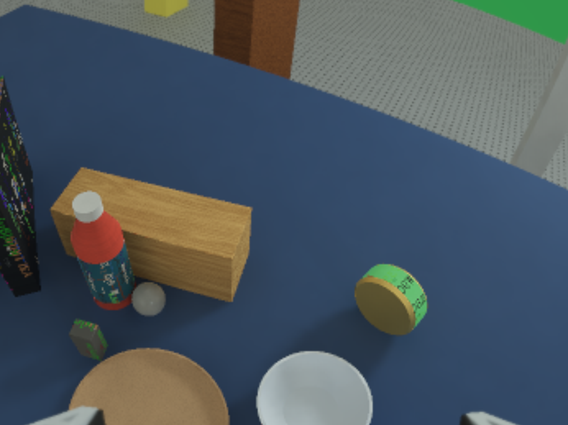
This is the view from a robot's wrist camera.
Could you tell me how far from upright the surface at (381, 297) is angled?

about 0 deg

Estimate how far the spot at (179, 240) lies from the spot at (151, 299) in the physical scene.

about 0.076 m

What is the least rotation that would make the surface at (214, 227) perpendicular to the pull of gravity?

about 0 deg

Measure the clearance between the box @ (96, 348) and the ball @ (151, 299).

about 0.051 m

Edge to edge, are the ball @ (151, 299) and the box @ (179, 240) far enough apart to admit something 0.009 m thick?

yes

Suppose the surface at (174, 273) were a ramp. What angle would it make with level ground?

about 90 deg

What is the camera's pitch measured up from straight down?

about 43 deg

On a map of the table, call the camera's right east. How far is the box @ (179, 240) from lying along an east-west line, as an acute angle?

about 13 deg

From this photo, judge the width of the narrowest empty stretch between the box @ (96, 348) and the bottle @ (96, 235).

about 0.046 m

